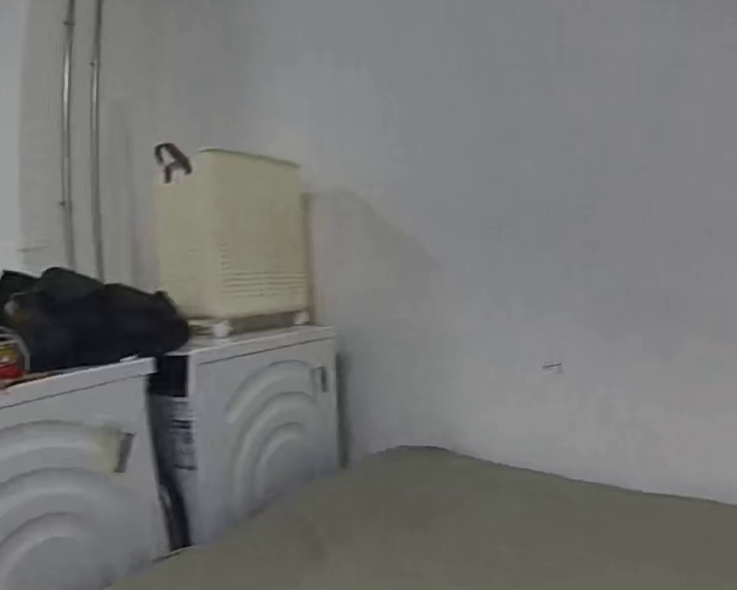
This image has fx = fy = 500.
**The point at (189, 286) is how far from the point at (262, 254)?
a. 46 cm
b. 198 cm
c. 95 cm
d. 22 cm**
d. 22 cm

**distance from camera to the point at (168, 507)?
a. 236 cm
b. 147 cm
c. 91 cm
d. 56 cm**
c. 91 cm

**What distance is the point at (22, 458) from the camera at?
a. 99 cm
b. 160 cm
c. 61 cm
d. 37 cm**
c. 61 cm

